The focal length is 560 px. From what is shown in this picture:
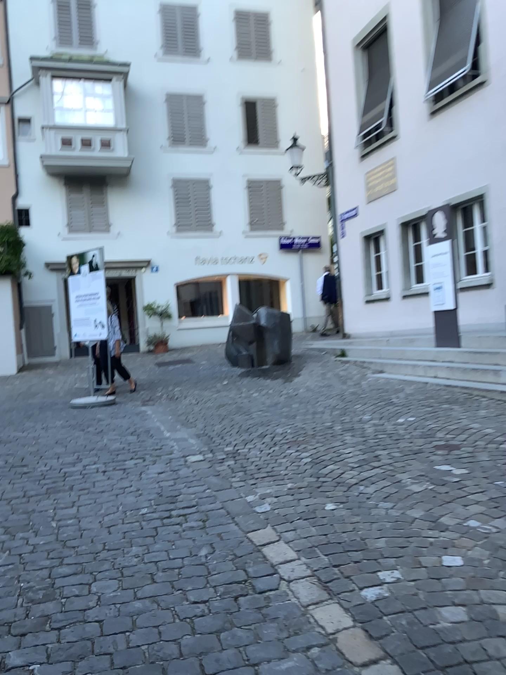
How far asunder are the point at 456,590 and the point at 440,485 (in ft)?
4.04

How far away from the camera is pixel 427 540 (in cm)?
282

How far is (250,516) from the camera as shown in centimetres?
332

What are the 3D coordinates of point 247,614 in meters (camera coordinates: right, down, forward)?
(-0.02, 1.17, 2.31)

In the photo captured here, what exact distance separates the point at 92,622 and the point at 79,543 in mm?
833

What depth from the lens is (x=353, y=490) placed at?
3600 mm

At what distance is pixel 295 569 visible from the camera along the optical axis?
2646 millimetres

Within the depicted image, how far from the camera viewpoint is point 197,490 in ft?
12.6

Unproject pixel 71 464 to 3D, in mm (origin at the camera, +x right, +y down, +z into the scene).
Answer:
(-1499, 1110, 4645)

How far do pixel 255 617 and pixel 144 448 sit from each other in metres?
2.87

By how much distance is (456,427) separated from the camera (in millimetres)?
4805

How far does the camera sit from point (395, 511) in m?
3.21

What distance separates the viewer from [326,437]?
16.1ft

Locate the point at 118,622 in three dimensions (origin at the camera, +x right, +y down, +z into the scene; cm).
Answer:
(-55, 119, 229)

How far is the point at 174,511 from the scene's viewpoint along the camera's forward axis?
348 centimetres
